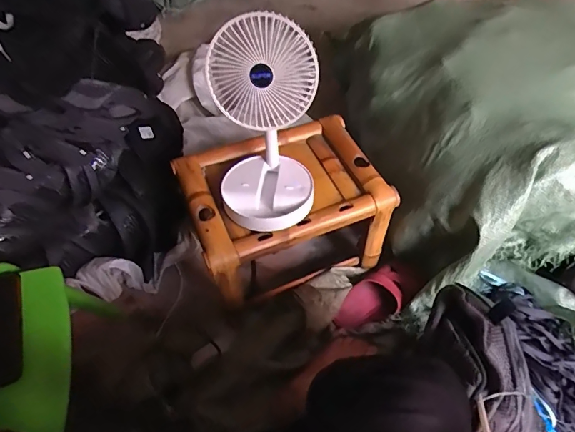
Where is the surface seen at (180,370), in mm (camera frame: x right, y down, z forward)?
(-201, 288, 787)

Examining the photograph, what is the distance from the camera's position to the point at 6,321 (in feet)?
1.78

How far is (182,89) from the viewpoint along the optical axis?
4.547ft

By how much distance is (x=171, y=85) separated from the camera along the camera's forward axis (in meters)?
1.35

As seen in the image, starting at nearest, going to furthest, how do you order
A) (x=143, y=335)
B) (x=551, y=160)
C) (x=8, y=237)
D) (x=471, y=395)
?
(x=471, y=395) < (x=551, y=160) < (x=8, y=237) < (x=143, y=335)

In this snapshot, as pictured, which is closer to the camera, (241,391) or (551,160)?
(551,160)

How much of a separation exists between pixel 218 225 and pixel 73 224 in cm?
32.2

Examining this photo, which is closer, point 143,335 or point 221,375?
point 221,375

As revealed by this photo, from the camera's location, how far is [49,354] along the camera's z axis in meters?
0.56

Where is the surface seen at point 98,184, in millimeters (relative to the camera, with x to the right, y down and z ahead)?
(-392, -66, 870)

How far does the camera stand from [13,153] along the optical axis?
617mm

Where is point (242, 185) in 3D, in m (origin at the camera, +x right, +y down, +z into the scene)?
(-0.081, -0.055, 0.755)

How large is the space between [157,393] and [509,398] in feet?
1.93

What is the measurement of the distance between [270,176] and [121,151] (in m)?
0.33

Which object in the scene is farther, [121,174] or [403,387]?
[121,174]

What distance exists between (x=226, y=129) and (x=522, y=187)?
81.7 centimetres

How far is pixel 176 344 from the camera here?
0.82m

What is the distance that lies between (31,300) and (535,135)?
823 mm

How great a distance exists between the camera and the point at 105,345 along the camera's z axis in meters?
0.82

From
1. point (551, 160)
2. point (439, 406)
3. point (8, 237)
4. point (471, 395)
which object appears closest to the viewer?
point (439, 406)

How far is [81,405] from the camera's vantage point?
29.06 inches

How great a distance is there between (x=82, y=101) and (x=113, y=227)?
0.28m

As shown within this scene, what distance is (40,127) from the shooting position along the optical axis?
65.7 cm
